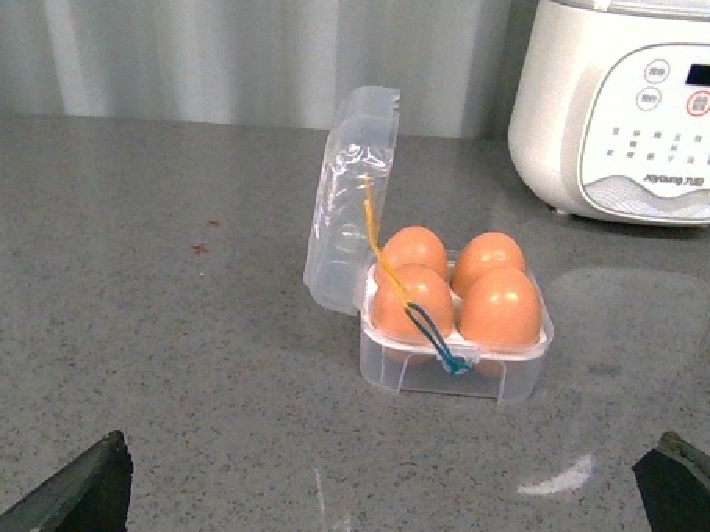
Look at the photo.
Relative to my fingers, the egg at (491, 251) is on my right.
